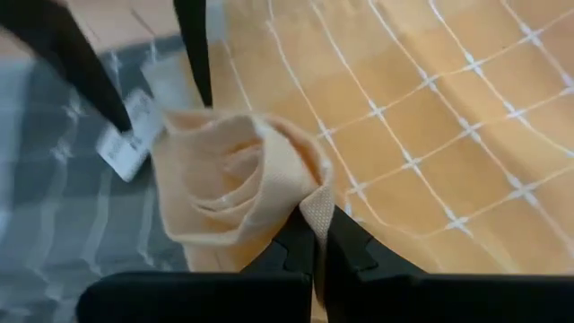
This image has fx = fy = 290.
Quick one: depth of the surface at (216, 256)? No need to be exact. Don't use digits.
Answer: Fourteen centimetres.
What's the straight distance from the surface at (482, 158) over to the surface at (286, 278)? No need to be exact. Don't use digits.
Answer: Fifteen centimetres.
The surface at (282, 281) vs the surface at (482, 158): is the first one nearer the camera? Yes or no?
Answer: Yes.
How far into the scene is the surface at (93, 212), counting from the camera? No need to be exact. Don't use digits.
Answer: Seventeen centimetres.
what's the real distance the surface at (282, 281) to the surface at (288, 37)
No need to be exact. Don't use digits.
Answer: Seventeen centimetres.
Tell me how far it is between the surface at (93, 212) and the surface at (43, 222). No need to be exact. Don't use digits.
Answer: Three centimetres.
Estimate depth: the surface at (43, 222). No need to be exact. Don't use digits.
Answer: Seventeen centimetres.
